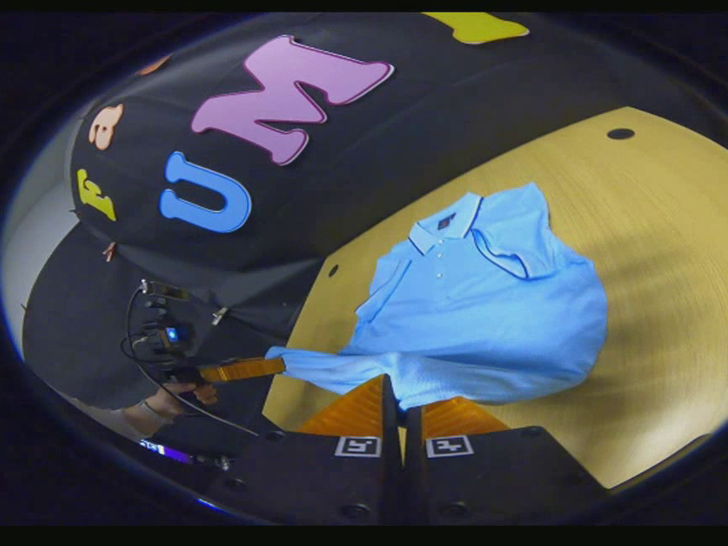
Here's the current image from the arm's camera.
Q: Is pixel [583, 401] farther from the camera than pixel [496, 193], or is it the other way around?
A: Pixel [496, 193].
Q: How far away does pixel [388, 407] sit from the point where this was shot?
A: 10.1 cm or so.
Q: Pixel [469, 345] — depth?
A: It's roughly 26.5 cm from the lens.
Q: Which one is more distant from the lens: pixel [473, 109] or pixel [319, 278]?
A: Pixel [319, 278], by depth.
